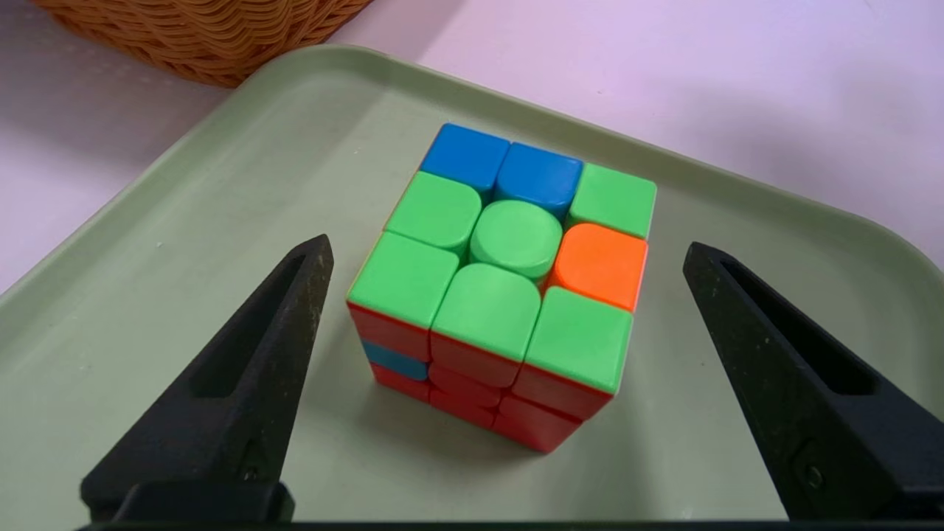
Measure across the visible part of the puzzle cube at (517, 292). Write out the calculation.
Physical span ≈ 5.5 cm
Edge pixels: (371, 250), (632, 326)
Span in pixels = √((632 − 371)² + (326 − 250)²) = 272 px
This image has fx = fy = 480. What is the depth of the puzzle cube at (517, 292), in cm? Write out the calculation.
Depth = focal length × physical span / span in pixels = 480 × 5.5 / 272 = 9.7 cm
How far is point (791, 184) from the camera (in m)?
0.20
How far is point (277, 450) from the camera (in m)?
0.08
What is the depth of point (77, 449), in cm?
12.9
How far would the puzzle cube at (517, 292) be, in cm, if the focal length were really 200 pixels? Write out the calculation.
Depth = focal length × physical span / span in pixels = 200 × 5.5 / 272 = 4.0 cm
